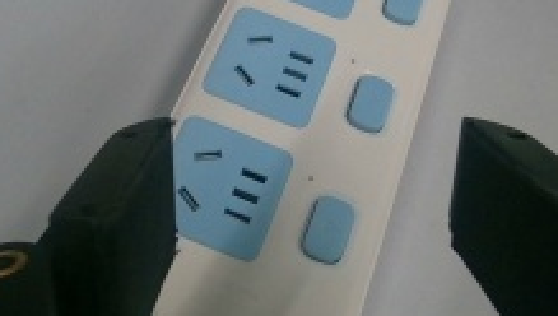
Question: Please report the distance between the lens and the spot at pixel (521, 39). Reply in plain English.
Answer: The spot at pixel (521, 39) lies at roughly 0.224 meters from the camera.

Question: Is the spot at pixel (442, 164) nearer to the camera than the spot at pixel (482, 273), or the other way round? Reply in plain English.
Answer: In the comparison between the spot at pixel (482, 273) and the spot at pixel (442, 164), the closer to the camera is the spot at pixel (482, 273).

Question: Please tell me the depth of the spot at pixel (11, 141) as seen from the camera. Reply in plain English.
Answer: Along the camera's viewing axis, the spot at pixel (11, 141) is 0.185 meters out.

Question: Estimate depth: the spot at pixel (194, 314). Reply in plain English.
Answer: Seen from the camera, the spot at pixel (194, 314) lies at a depth of 0.147 meters.

